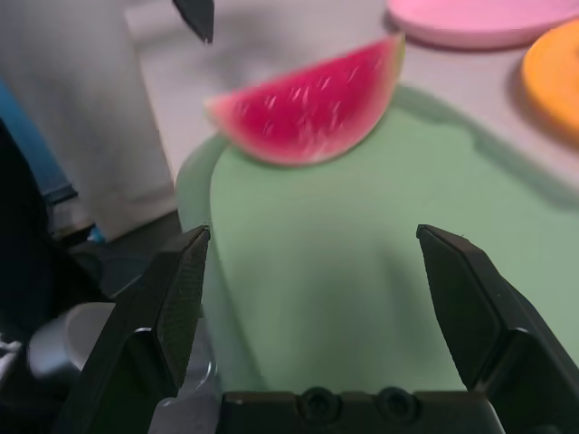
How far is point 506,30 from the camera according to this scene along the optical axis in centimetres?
29.0

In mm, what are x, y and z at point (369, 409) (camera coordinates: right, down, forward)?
(14, 32, 58)

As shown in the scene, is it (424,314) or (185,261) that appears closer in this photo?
(185,261)

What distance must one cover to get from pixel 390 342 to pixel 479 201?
0.10m

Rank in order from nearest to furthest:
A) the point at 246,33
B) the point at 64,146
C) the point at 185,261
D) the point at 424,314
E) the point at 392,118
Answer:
the point at 185,261 → the point at 424,314 → the point at 392,118 → the point at 246,33 → the point at 64,146

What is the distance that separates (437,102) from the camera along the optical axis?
0.890 feet

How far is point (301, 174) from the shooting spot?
0.25m

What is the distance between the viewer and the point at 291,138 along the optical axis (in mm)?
229

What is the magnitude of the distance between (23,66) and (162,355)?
900mm

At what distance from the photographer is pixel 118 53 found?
788 millimetres

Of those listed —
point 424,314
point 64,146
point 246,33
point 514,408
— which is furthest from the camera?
point 64,146

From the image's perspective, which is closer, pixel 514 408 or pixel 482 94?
pixel 514 408

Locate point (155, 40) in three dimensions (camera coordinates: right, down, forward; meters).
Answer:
(-0.174, -0.237, 0.473)

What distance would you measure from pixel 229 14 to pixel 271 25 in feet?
0.30

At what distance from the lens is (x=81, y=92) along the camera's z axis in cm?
81.1

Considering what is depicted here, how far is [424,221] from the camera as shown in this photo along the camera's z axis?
0.20m

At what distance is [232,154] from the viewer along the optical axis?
0.27m

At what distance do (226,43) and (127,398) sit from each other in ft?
1.40

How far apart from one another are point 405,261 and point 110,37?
83.1 cm

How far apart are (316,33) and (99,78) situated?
2.032 feet

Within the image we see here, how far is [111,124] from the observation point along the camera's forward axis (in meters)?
0.88

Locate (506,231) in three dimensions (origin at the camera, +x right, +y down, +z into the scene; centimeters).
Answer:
(11.8, 0.8, 18.8)

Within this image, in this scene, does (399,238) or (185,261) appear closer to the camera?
(185,261)
